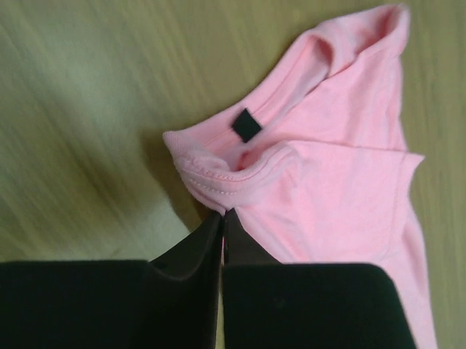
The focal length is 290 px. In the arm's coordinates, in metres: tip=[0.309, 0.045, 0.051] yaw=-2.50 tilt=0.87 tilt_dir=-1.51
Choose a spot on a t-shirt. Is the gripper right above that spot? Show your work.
T-shirt: at (316, 187)
Spot straight below the gripper: (203, 199)
Gap right in the picture: about 0.100 m
Gap up in the picture: about -0.006 m, after correcting for the viewing angle (in raw pixels, the point is above the landing spot)
Picture right, in the arm's axes = (cos(yaw), sin(yaw)) = (cos(-2.50), sin(-2.50)) = (-0.801, -0.598)
Picture up, in the arm's axes = (-sin(yaw), cos(yaw)) = (0.598, -0.801)
Move = gap right * picture right + gap up * picture up = 0.100 * (-0.801, -0.598) + (-0.006) * (0.598, -0.801) = (-0.084, -0.055) m
Goal = tip + move = (0.309, 0.045) + (-0.084, -0.055) = (0.225, -0.010) m
Distance to move = sqrt((-0.084)^2 + (-0.055)^2) = 0.100 m
Lined up (within 0.02 m)? 0.100 >= 0.02, so no
